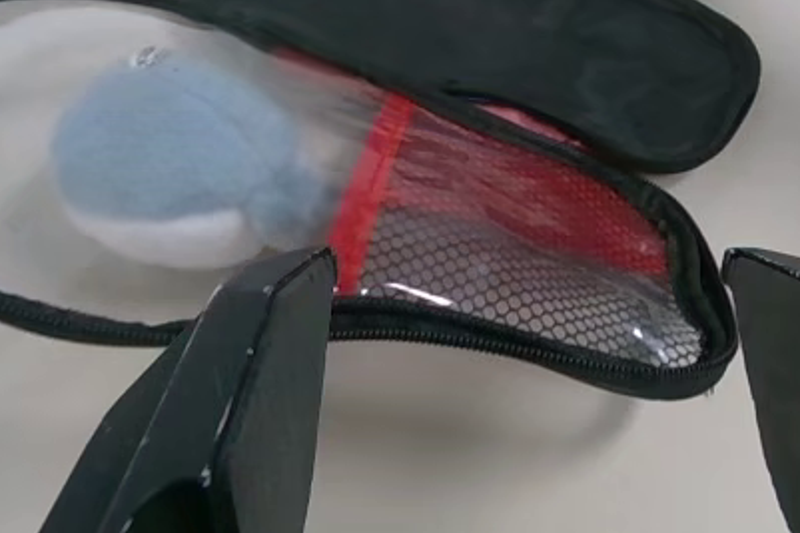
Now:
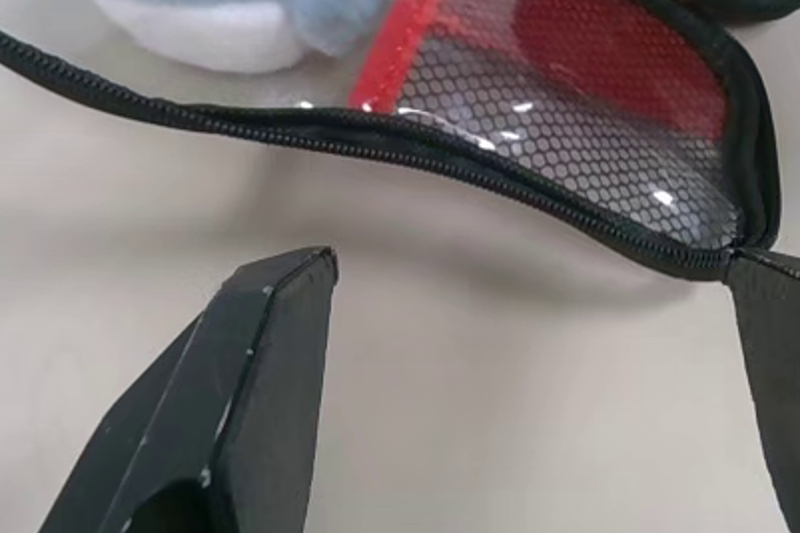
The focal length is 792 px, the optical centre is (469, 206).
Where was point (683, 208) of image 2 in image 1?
[646, 334]
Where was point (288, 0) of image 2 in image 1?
[246, 208]
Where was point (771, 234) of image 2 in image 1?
[731, 348]
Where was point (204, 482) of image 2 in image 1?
on the gripper
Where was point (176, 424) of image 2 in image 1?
on the gripper
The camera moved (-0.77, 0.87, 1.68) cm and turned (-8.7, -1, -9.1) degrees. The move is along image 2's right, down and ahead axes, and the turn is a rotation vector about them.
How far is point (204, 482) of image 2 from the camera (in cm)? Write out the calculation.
In image 1: it moves with the camera, so can't triangulate
Depth by eye ≈ 5.9 cm
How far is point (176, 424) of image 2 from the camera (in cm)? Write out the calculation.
In image 1: it moves with the camera, so can't triangulate
Depth by eye ≈ 6.3 cm
